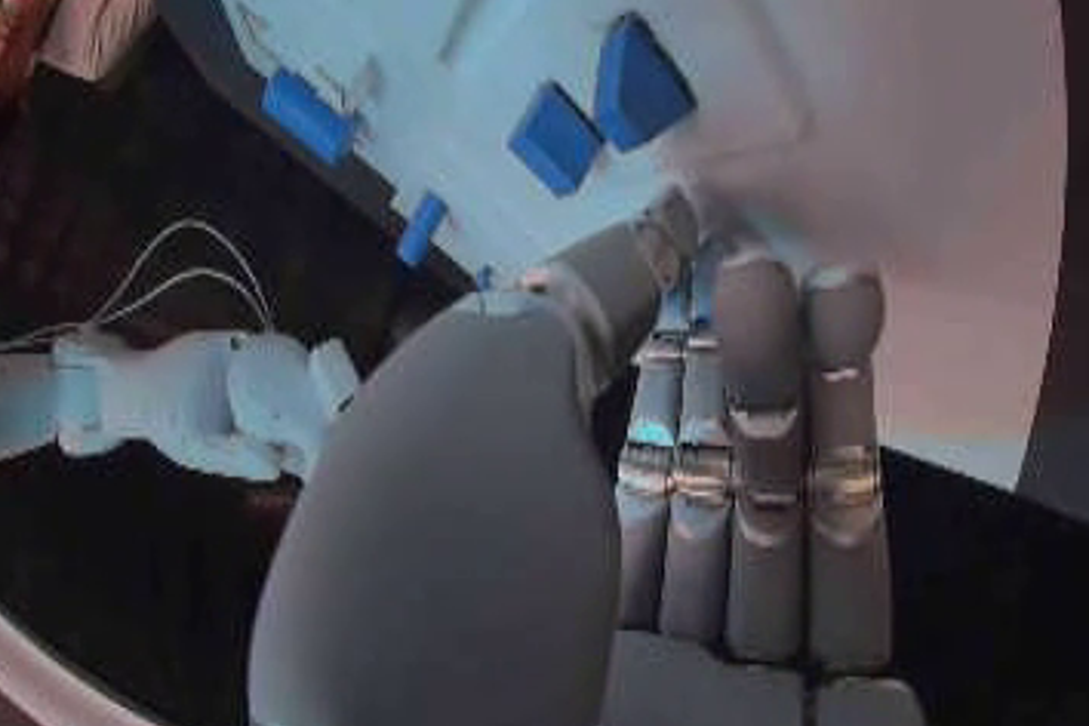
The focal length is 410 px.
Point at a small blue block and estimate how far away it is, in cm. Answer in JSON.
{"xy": [638, 90], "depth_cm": 7.4}
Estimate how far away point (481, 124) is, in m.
0.150
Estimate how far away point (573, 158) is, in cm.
10.7
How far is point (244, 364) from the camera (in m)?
0.325
